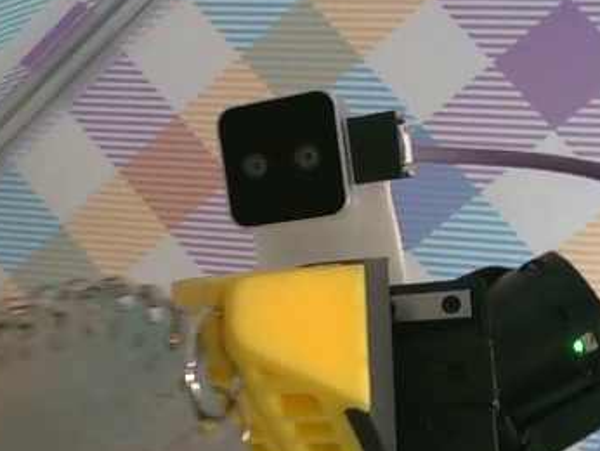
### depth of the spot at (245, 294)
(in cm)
Its depth is about 14.1 cm.

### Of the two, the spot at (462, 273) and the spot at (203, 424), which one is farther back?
It's the spot at (462, 273).

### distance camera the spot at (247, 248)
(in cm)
71.2 cm or so.

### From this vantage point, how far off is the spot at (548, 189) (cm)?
67.8 cm from the camera.

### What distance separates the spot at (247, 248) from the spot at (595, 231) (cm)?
That's roughly 33.9 cm.

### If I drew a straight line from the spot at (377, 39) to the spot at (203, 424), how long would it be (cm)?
It's about 61.6 cm.

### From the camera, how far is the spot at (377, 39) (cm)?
69.8 cm or so.

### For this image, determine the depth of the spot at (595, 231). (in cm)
I'd say 67.3 cm.

